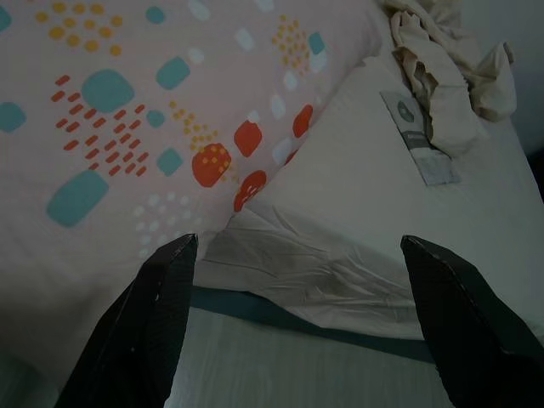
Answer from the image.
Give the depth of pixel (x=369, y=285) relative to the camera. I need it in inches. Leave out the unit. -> 20.9
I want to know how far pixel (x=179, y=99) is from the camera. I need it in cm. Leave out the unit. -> 26.0
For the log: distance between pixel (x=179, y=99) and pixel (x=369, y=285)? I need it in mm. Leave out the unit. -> 409
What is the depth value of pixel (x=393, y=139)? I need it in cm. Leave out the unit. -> 64.1
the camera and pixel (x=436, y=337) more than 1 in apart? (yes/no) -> Yes.
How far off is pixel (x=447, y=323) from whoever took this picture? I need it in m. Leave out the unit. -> 0.082
